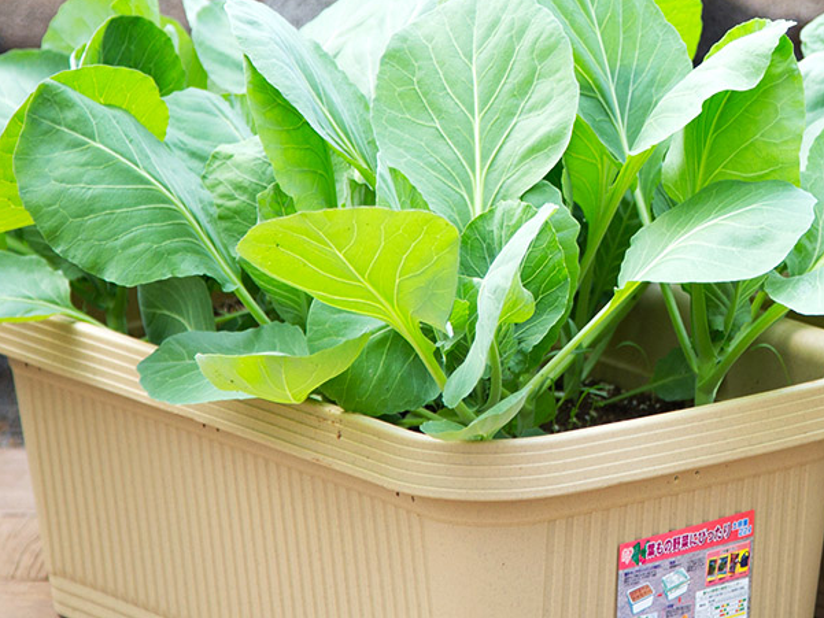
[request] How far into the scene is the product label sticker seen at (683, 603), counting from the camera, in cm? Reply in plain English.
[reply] From where the picture was taken, the product label sticker seen at (683, 603) is about 169.3 centimeters away.
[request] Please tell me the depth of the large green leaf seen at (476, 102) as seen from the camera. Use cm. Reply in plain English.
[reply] The large green leaf seen at (476, 102) has a depth from the camera of 164.0 centimeters.
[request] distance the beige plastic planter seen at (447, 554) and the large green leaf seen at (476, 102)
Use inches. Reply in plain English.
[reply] The 3D distance between the beige plastic planter seen at (447, 554) and the large green leaf seen at (476, 102) comes to 12.5 inches.
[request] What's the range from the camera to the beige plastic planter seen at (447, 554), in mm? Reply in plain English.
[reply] Seen from the camera, the beige plastic planter seen at (447, 554) lies at a depth of 1617 millimeters.
